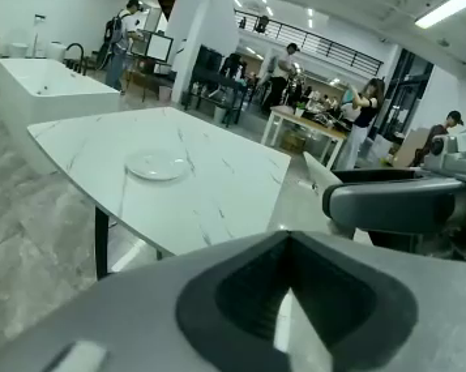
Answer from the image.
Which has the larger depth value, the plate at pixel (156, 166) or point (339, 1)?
point (339, 1)
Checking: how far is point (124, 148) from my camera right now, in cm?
57.0 centimeters
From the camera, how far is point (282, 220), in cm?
177.3 centimeters
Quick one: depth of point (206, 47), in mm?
3986 millimeters
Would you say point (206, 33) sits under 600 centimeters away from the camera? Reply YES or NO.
YES
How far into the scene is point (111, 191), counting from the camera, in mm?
416 millimeters
